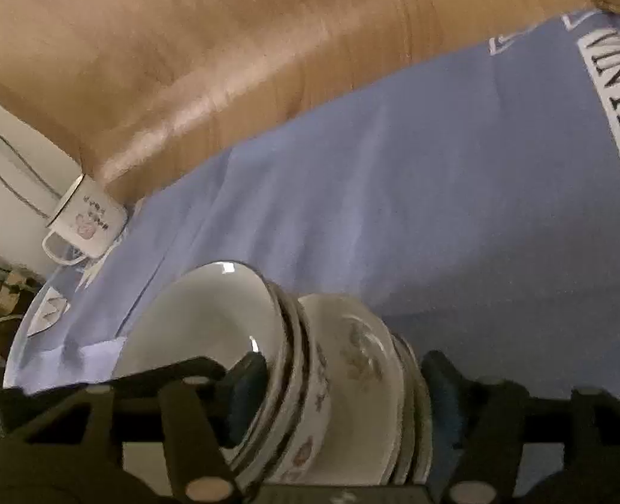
Query: Going by depth from the camera, is the spot at pixel (429, 236) the nearer one relative to the mug? True or false? Write 'can't see it' for anything that's not in the picture.
Result: true
Query: In three-dimensional space, how far apart are the spot at pixel (237, 176) and the spot at pixel (453, 117)? Reply in plain English.
Result: The Euclidean distance from the spot at pixel (237, 176) to the spot at pixel (453, 117) measures 19.3 cm.
Query: Find a blue sheet. Give the pixel, then the depth in centimetres. Write 'can't see it' for anything that's not in the picture.
Result: (473, 207), 19.3 cm
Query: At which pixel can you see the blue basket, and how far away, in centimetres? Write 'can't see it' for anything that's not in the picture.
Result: can't see it
Query: Estimate the distance from the camera to the spot at pixel (259, 233). Reply in plain English.
Result: The spot at pixel (259, 233) is at a depth of 29.7 cm.
